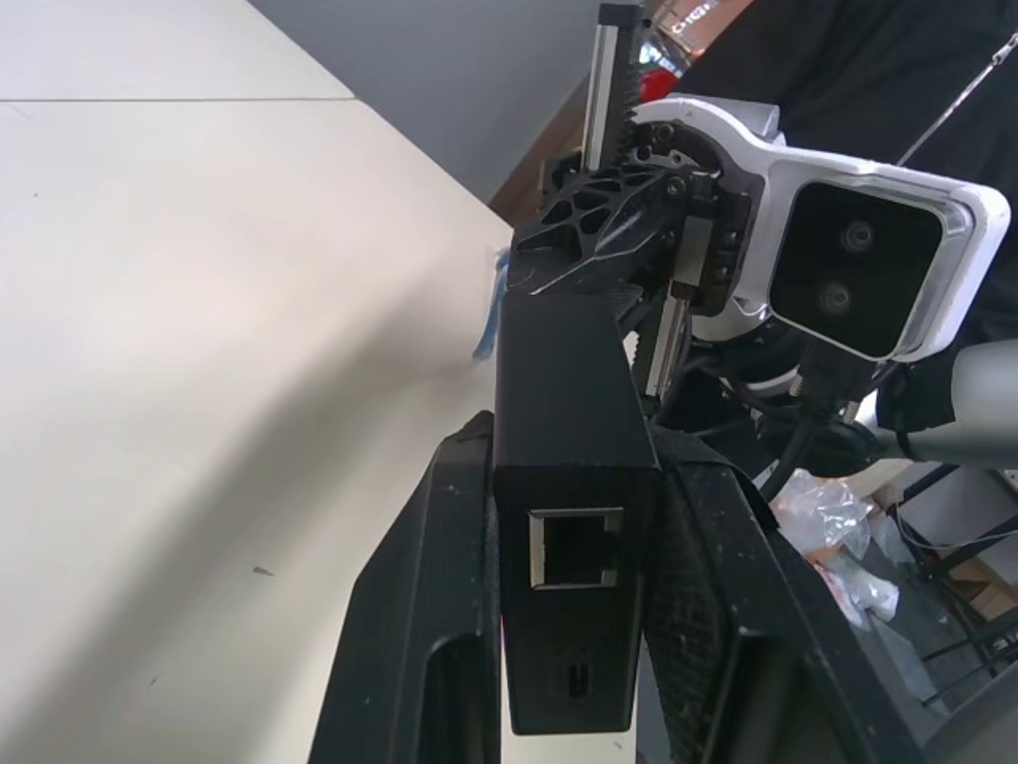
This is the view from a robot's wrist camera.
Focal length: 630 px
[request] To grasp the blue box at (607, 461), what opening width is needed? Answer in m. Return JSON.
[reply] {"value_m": null}
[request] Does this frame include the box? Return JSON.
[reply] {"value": true}
